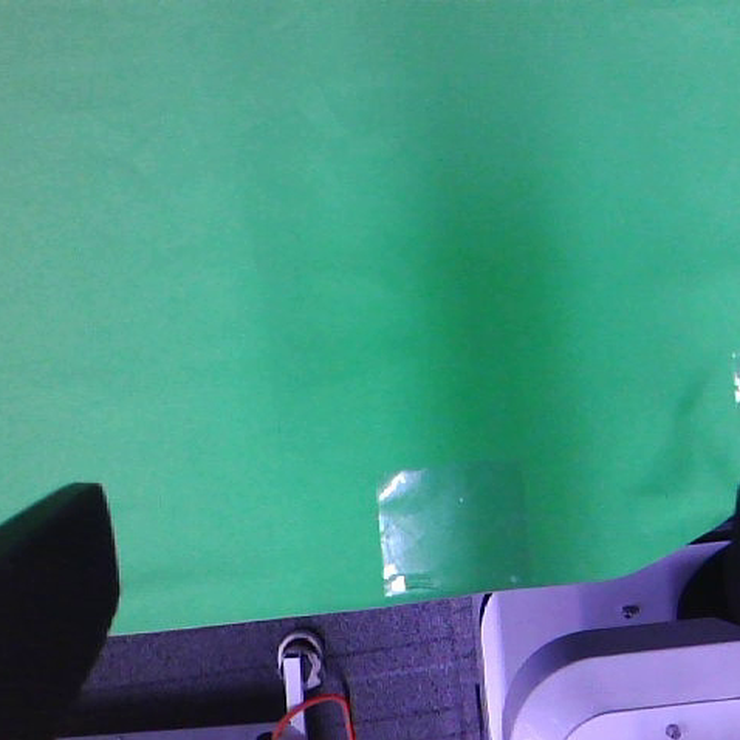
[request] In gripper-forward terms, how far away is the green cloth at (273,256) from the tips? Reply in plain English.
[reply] 205 millimeters more.
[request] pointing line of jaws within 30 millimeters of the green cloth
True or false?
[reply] false
